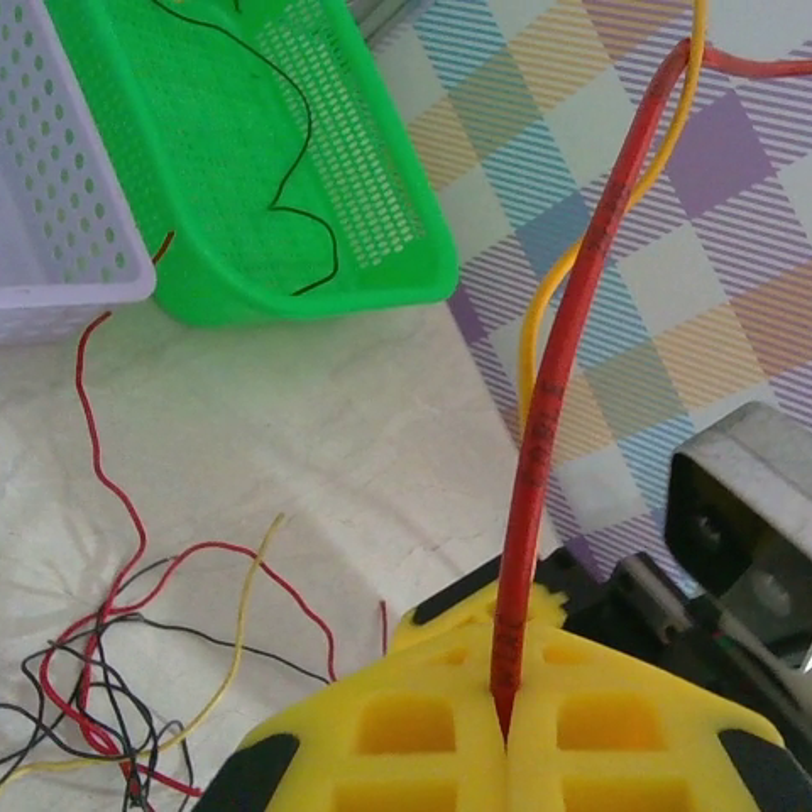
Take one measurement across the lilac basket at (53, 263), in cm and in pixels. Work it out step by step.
Actual span: about 15.1 cm
Opposite edges: (61, 46), (61, 334)
Apparent span = 334 - 46 = 288 px
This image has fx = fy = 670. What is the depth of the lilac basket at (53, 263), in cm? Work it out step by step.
Distance = focal length * actual span / apparent span = 670 * 15.1 / 288 = 35.1 cm
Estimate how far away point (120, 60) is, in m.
0.355
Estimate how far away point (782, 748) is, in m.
0.061
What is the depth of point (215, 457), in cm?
42.4
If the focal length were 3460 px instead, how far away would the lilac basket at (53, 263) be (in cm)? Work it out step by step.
Distance = focal length * actual span / apparent span = 3460 * 15.1 / 288 = 181.4 cm
